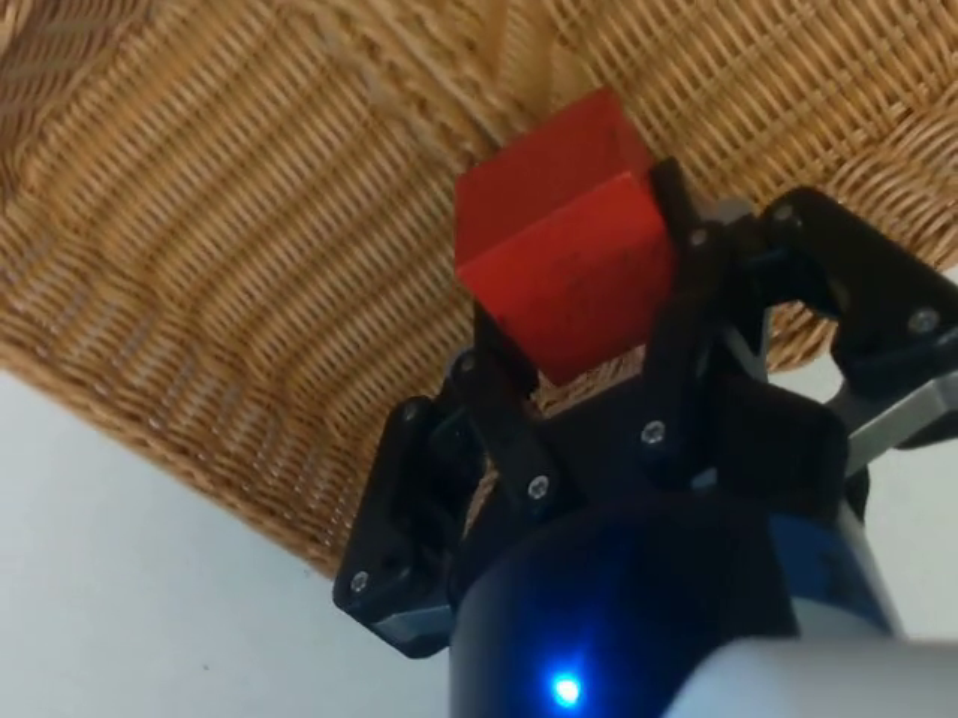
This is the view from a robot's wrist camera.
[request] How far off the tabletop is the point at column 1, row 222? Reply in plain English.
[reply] Measured up from the tabletop, the point at column 1, row 222 is at 20 millimetres.
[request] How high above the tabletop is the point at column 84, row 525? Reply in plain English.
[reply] Relative to the tabletop, the height of the point at column 84, row 525 is 0 millimetres.
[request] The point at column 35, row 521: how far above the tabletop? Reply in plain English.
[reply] The point at column 35, row 521 is 0 millimetres above the tabletop.
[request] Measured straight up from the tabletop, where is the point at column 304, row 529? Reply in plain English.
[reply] Relative to the tabletop, the height of the point at column 304, row 529 is 55 millimetres.
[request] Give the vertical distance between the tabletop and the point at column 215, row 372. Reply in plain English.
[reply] The point at column 215, row 372 is 17 millimetres above the tabletop.
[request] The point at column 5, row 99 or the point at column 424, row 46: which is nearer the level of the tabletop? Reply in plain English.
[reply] Of the point at column 5, row 99 and the point at column 424, row 46, the point at column 5, row 99 is lower.
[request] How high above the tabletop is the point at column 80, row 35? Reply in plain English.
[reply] Relative to the tabletop, the height of the point at column 80, row 35 is 18 millimetres.
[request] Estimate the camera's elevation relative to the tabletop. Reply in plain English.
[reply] The camera is 335 millimetres above the tabletop.
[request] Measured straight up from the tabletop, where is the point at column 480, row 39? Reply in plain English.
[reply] Relative to the tabletop, the height of the point at column 480, row 39 is 45 millimetres.
